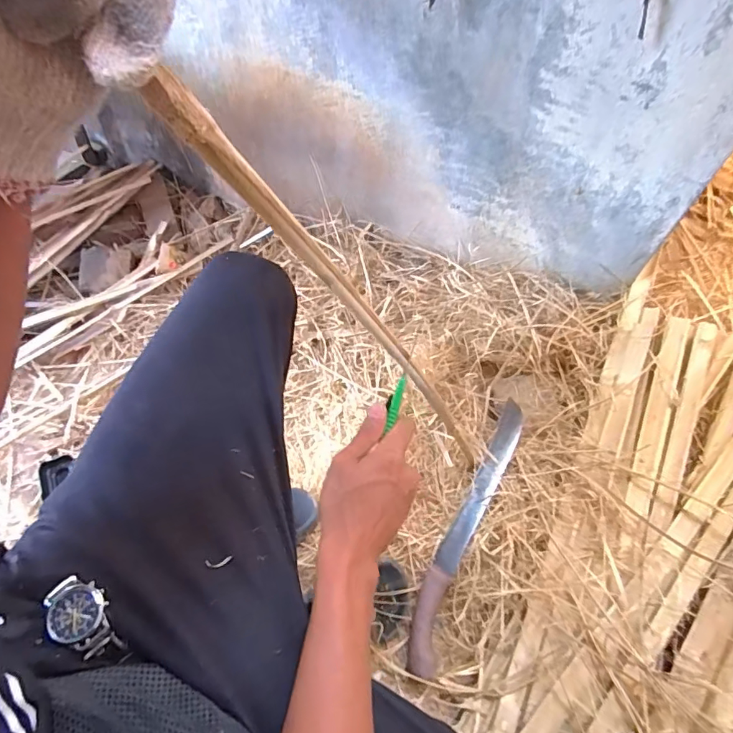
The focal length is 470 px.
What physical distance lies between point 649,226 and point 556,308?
191 millimetres

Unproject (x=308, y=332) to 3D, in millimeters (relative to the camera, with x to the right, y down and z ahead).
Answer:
(-112, -66, 917)

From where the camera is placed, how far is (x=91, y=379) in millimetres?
860

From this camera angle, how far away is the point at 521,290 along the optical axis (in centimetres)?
88.8

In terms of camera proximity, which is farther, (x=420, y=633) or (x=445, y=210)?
(x=445, y=210)

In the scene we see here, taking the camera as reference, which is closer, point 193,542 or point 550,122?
point 193,542

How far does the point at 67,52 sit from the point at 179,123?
0.151ft

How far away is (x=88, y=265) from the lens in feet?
3.296

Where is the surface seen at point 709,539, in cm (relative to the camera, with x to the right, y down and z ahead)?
(45.3, 22.8, 62.0)

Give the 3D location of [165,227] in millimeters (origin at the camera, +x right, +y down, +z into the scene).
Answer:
(-468, -323, 1091)

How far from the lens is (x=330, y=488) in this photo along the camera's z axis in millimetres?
383

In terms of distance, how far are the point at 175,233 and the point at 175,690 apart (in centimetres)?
96.9

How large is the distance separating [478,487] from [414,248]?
520 mm

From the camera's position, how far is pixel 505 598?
62.8 centimetres

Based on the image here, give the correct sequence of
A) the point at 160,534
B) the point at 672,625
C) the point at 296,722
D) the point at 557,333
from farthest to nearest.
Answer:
the point at 557,333 > the point at 672,625 > the point at 160,534 > the point at 296,722

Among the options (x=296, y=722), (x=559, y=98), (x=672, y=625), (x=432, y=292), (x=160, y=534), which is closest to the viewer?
(x=296, y=722)

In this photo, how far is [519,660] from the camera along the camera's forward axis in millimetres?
586

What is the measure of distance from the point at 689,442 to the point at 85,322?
1070 mm

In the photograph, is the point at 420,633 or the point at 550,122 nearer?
the point at 420,633

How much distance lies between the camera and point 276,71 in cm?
82.4

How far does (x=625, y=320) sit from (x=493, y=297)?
225 mm

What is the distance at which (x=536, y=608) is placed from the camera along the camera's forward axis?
61.3 cm

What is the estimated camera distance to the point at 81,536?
37.2 cm
